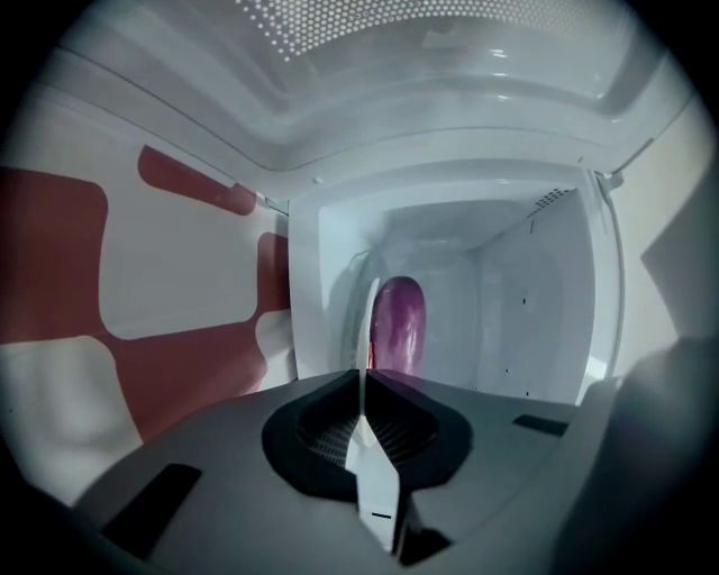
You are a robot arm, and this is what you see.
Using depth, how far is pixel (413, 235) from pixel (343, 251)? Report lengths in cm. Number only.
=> 15.9
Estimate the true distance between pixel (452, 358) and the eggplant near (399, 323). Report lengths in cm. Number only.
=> 25.2
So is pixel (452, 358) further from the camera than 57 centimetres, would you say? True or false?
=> False.
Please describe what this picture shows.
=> A fisheye view shows a dark gripper in front of an open, pale compartment containing a glossy purple, elongated object, with a red and white surface to the left.
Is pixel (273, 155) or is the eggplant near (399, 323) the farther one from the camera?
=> eggplant near (399, 323)
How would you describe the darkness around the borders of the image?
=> The corners of the image are black, as is typical of a wide-angle fisheye lens.
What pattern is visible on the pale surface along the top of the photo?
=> Rows of small round holes
